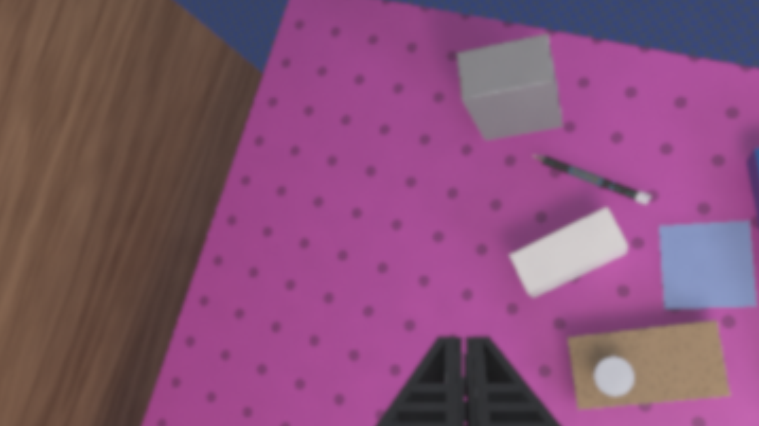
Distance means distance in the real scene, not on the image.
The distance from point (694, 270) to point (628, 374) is 9.0 centimeters.
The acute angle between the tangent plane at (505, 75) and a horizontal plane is 0 degrees.
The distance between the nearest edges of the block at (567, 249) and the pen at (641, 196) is 1.7 centimeters.
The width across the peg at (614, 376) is 2.3 centimeters.
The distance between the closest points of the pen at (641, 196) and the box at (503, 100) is 1.8 centimeters.
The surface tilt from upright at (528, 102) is 0 degrees.
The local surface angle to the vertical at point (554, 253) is 90 degrees.
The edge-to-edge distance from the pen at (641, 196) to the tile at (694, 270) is 1.7 centimeters.
